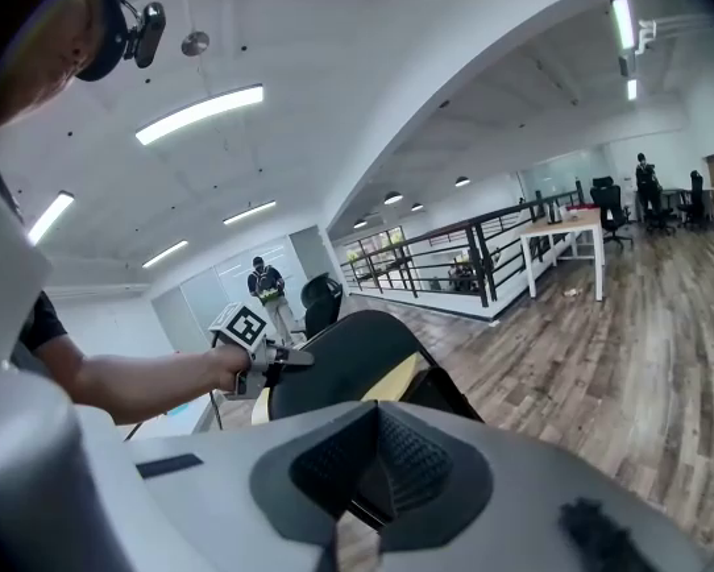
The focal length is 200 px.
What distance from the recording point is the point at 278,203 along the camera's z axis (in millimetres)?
4863

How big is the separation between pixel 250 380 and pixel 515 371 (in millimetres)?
1442

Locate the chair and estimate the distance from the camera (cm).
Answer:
(351, 353), 46.2 cm

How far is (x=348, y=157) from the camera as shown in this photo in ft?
9.82

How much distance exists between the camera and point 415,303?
9.170 ft

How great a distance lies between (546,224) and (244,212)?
5049mm

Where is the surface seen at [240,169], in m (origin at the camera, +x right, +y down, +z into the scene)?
(-2.495, -2.469, 3.676)

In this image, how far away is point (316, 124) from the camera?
3.16m

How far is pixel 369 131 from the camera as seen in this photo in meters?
2.24

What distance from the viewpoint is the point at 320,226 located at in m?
5.29

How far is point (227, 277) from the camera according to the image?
4.75m

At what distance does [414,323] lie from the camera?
7.720 ft

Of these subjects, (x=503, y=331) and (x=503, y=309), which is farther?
(x=503, y=309)

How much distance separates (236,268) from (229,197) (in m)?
1.76

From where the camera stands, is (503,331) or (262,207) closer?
(503,331)

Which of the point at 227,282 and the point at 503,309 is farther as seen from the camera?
the point at 227,282

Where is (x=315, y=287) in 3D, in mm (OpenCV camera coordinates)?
(-246, 10, 1170)

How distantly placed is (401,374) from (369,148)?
9.346ft
